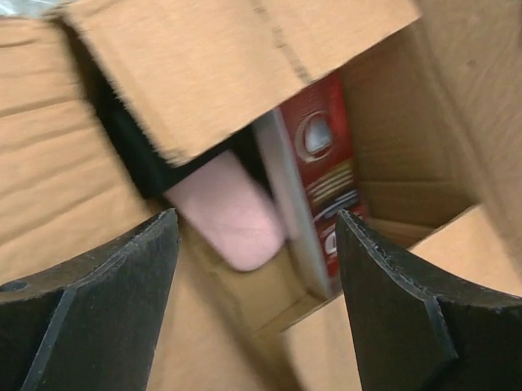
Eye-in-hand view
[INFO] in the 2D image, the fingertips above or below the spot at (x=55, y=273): Above.
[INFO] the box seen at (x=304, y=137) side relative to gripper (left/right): Right.
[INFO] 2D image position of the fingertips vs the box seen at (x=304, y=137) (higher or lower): Lower.
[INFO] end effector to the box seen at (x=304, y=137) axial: 11.5 cm.
